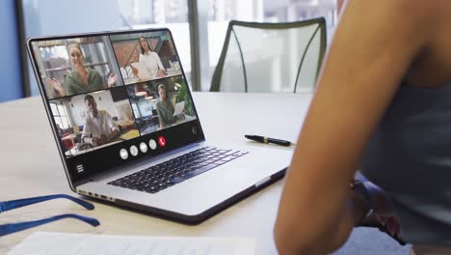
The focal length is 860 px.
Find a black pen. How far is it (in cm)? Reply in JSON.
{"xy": [268, 140], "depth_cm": 182.3}
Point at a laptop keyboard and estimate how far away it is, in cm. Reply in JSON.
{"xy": [176, 169], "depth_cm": 155.6}
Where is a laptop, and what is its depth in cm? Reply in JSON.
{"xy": [133, 139], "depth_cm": 161.1}
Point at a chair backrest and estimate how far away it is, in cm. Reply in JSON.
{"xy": [271, 57], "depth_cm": 306.2}
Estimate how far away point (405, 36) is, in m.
1.063
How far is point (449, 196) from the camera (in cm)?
117.8
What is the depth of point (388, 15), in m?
1.058
